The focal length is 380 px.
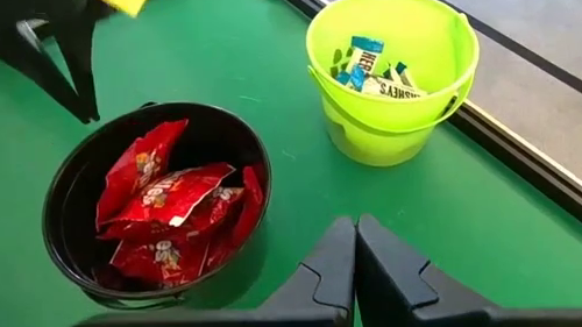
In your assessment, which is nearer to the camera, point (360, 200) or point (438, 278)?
point (438, 278)

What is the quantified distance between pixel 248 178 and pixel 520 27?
202.7cm

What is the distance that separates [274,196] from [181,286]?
16.8cm

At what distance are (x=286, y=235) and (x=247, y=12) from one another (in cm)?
35.0

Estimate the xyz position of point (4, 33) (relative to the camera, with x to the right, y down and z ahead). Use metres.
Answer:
(-0.138, -0.063, 0.193)

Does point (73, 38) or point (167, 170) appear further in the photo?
point (167, 170)

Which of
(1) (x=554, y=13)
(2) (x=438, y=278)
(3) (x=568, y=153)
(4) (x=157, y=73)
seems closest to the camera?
(2) (x=438, y=278)

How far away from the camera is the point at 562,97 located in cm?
150.5

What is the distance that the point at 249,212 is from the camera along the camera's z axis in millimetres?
274

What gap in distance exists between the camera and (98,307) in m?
0.33

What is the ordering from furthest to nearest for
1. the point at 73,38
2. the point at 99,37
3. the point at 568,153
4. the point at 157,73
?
the point at 568,153
the point at 99,37
the point at 157,73
the point at 73,38

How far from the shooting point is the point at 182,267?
0.29 meters

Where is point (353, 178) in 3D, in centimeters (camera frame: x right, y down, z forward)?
(6.4, 1.5, 37.9)

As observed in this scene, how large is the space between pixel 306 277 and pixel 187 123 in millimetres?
253

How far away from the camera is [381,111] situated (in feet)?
0.95

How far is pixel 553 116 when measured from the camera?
1.45 metres

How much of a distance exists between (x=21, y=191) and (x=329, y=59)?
13.29 inches

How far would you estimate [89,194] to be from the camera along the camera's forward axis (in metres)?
0.29

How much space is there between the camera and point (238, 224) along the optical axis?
0.28 m

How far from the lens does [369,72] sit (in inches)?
14.80

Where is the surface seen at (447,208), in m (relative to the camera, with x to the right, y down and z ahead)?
(0.151, 0.044, 0.352)

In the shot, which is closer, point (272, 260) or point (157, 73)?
point (272, 260)

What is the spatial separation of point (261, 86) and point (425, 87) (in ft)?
0.63
